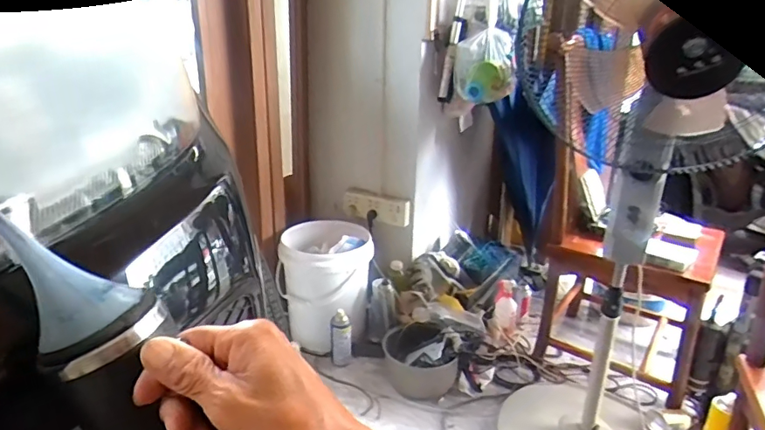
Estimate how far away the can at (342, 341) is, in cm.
157.3
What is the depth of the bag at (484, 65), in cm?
150.6
